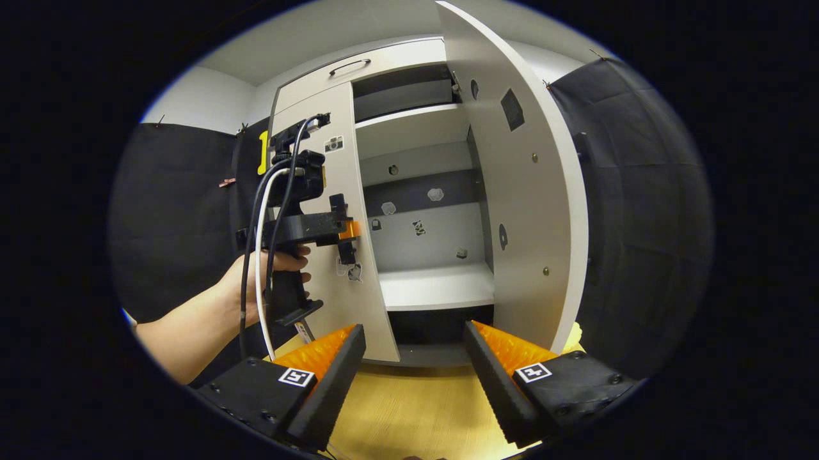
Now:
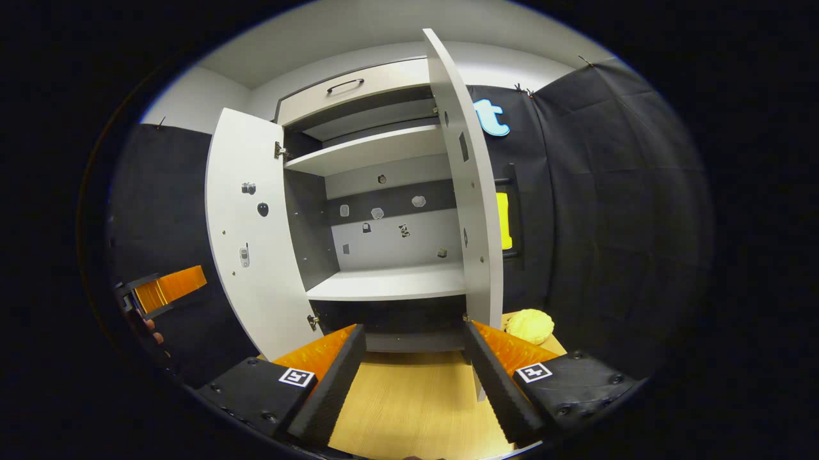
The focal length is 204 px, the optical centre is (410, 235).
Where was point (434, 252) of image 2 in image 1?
[453, 252]
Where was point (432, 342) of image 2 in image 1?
[450, 356]
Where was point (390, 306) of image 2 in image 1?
[403, 312]
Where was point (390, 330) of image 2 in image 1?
[403, 340]
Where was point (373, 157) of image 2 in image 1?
[383, 144]
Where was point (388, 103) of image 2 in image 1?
[398, 84]
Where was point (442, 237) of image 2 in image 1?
[462, 236]
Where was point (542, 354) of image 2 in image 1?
on the gripper
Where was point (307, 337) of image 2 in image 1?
hidden
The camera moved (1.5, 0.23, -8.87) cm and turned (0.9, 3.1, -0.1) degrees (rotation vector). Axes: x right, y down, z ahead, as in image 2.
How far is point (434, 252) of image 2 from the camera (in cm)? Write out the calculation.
Match in image 1: (453, 252)
Lens distortion: small
Without the rotation = (453, 252) rotated by (-0.9, -3.1, 0.1) degrees = (442, 255)
Parallax in x = 442 − 434 = 8 px, too small to triangulate
Estimated depth ≈ 74.4 cm
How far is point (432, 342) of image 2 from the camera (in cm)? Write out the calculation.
Match in image 1: (450, 356)
Lens distortion: too large to triangulate
Estimated depth ≈ 52.1 cm
